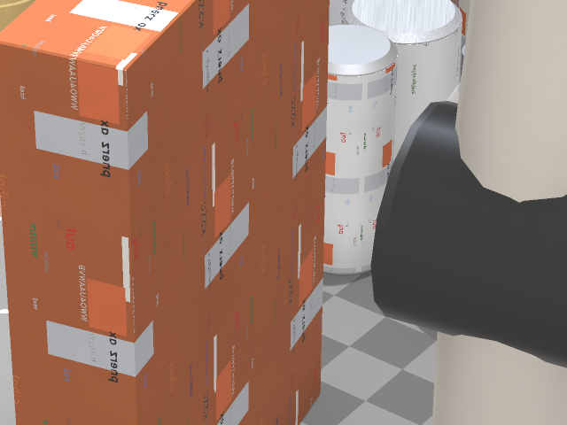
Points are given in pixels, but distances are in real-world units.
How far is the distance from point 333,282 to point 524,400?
32.0 centimetres

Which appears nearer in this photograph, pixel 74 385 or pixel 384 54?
pixel 74 385

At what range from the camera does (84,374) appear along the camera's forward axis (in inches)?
36.13

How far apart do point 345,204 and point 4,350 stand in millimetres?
234

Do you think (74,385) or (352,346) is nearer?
(74,385)

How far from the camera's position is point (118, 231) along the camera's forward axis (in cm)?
87.2

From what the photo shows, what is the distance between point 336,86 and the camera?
1.176 m

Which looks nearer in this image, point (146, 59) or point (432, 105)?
point (146, 59)

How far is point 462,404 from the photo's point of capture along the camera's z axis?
37.22 inches

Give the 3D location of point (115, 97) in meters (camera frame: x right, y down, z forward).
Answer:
(-0.063, -0.043, 0.839)

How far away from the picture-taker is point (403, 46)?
4.028ft

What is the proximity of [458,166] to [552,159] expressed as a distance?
4.2 cm

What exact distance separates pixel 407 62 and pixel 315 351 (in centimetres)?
19.2

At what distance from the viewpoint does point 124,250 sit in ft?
2.871

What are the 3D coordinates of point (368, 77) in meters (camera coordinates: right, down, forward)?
(0.044, -0.071, 1.174)

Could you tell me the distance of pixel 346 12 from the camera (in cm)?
125.4

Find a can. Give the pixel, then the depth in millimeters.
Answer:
[357, 143], 1194 millimeters

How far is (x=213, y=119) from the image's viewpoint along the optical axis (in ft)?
3.037
